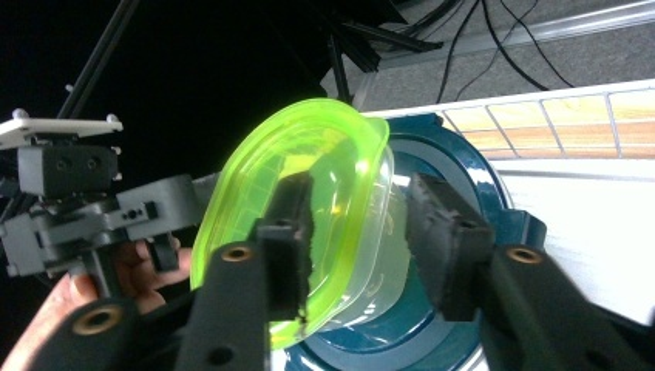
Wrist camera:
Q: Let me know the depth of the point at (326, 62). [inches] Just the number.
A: 58.2
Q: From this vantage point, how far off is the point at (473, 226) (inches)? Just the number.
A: 3.0
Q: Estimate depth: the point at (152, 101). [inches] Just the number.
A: 41.0
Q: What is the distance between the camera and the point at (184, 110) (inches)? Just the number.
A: 43.7
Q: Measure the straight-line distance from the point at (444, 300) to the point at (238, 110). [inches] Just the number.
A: 49.3
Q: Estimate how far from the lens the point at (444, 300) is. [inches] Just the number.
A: 3.1
